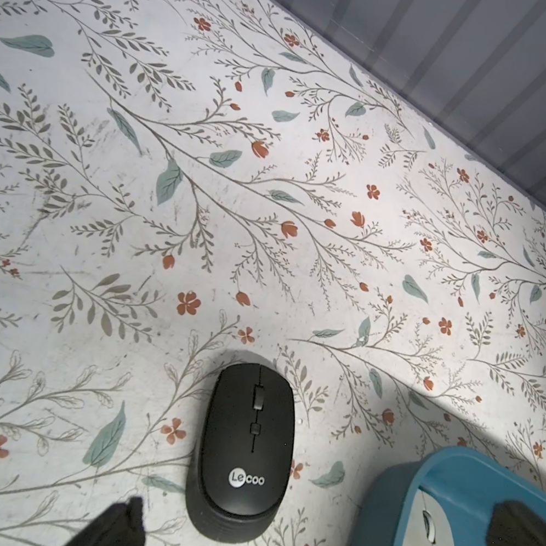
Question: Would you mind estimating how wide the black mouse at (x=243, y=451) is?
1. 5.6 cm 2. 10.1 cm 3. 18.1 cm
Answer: 1

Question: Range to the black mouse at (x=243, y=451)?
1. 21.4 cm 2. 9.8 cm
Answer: 1

